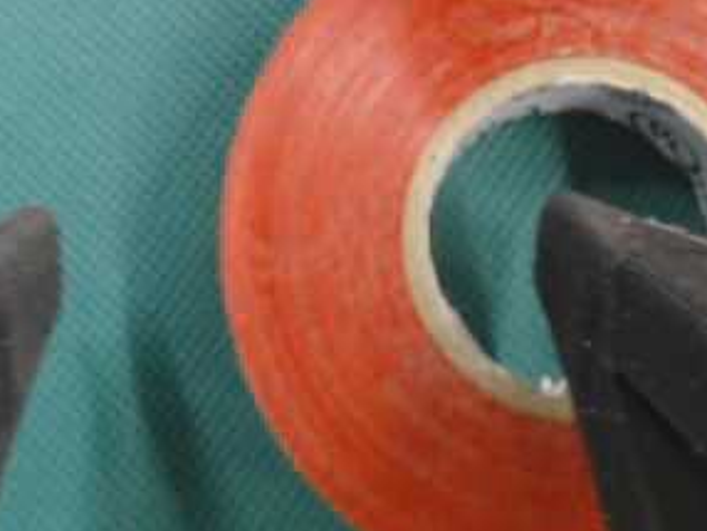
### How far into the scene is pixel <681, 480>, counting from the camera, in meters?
0.136 m.

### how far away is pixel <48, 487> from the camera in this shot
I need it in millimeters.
175 mm.

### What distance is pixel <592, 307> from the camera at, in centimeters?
14.5 cm.

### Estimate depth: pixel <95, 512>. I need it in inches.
6.9 in.

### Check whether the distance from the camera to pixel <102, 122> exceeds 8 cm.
Yes.

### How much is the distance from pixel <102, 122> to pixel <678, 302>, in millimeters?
77 mm.

